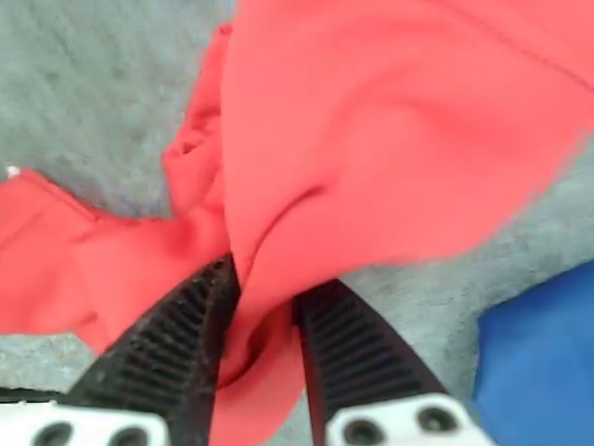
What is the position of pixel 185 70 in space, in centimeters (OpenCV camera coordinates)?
(-3.7, -5.1, 15.5)

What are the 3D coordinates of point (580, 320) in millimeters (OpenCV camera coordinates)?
(104, 36, 177)

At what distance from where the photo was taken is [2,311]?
6.91 inches

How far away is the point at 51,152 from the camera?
0.17m

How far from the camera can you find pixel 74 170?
17.3cm

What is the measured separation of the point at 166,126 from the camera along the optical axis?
0.17m

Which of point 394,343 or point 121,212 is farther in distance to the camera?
point 121,212

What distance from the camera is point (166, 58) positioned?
153 millimetres

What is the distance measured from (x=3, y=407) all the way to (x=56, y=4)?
191 mm

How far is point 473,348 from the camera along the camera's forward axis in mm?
213

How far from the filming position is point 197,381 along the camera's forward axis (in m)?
0.09

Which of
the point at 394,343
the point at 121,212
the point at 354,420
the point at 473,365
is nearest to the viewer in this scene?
the point at 354,420

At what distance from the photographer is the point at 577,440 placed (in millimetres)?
192

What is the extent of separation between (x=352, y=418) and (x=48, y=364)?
19.2 centimetres

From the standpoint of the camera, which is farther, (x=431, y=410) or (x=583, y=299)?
(x=583, y=299)

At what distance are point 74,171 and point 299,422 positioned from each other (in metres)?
0.16

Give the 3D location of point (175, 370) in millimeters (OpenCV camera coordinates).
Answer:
(-23, 28, 91)

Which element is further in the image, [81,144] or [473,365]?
[473,365]

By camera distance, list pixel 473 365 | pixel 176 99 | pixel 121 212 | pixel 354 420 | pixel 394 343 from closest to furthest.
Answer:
pixel 354 420 < pixel 394 343 < pixel 176 99 < pixel 121 212 < pixel 473 365

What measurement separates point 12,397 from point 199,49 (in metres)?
0.19

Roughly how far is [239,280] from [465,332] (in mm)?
122

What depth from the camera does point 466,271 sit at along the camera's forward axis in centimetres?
19.3

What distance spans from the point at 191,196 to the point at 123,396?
0.274 feet
